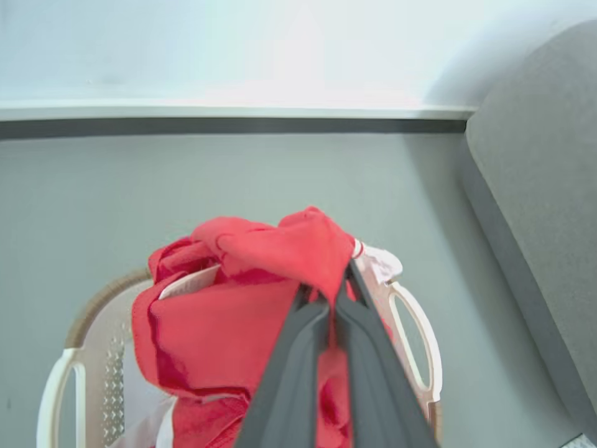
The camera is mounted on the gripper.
lens-to-point (84, 241) distance = 43.2 cm
greater camera distance (point (10, 401), point (313, 70)) = Point (313, 70)
straight-line distance point (593, 322) to point (10, 401) = 67.8 cm
